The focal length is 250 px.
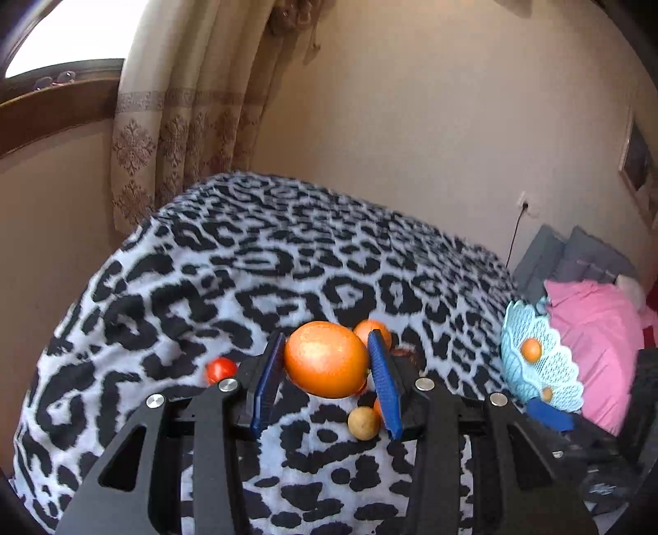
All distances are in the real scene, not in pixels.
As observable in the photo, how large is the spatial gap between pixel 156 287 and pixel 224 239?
0.376 feet

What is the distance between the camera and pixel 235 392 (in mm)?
73

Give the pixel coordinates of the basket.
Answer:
[514,329]

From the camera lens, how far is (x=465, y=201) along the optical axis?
116.2cm

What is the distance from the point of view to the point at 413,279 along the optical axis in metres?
0.365

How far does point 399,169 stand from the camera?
1.148 m

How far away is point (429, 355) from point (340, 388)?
20.7cm

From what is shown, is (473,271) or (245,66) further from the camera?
(245,66)

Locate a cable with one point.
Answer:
(524, 204)

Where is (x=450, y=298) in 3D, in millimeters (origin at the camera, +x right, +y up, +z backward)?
(194, -41, -360)

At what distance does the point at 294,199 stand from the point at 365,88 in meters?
0.919

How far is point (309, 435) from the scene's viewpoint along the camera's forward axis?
0.165m

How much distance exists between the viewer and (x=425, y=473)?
1.68 inches

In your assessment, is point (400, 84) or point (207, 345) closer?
point (207, 345)

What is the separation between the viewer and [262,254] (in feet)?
0.999

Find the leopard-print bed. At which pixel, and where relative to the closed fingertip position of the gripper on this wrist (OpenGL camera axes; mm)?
[288,255], offset (-47, 55, -187)

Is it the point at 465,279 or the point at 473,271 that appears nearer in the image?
the point at 465,279

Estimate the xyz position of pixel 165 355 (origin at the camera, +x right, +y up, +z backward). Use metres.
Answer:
(-0.130, -0.068, -0.166)

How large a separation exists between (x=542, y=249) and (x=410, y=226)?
1232 mm

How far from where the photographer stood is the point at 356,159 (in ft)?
3.800
